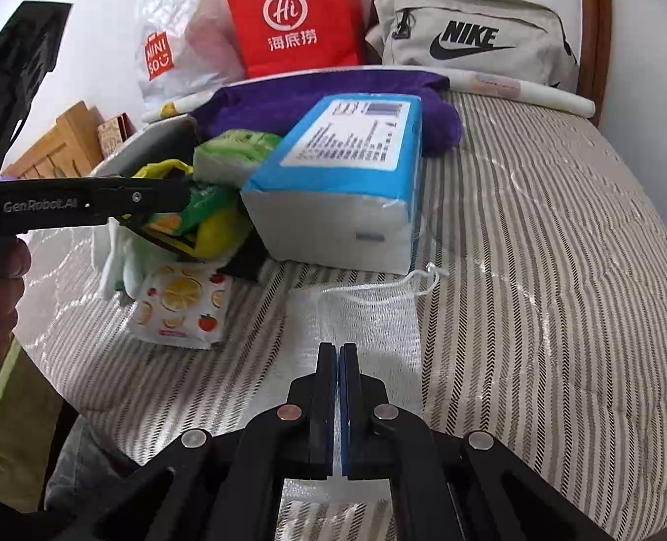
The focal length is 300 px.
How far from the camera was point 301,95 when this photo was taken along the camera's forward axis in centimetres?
41.9

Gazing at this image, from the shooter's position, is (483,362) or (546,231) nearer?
(483,362)

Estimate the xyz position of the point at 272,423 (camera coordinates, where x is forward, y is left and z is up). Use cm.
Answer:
(7.1, 1.6, -4.0)

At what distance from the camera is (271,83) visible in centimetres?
42.8

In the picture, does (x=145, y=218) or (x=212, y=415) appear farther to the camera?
(x=145, y=218)

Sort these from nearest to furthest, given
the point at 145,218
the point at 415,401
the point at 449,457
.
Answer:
1. the point at 449,457
2. the point at 415,401
3. the point at 145,218

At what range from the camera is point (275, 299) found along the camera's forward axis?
17.8cm

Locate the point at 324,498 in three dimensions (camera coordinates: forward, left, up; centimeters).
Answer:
(10.5, 0.4, -9.9)

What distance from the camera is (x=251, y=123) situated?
0.368 m

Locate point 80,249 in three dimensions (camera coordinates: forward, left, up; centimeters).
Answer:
(26.3, 29.6, 2.5)

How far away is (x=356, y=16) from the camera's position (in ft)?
1.342

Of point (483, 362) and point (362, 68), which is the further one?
point (362, 68)

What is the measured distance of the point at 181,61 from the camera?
0.435m

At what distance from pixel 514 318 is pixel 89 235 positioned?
42.3cm

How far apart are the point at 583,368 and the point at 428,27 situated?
49.9cm

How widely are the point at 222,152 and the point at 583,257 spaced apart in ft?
0.849

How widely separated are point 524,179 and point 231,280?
257 millimetres

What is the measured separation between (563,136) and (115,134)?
3.794 feet

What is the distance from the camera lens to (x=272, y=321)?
169 mm

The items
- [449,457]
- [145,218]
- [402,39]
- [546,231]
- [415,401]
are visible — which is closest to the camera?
[449,457]

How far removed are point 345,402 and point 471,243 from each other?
144 mm

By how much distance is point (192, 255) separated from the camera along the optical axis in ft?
0.614

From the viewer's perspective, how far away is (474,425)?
115 mm
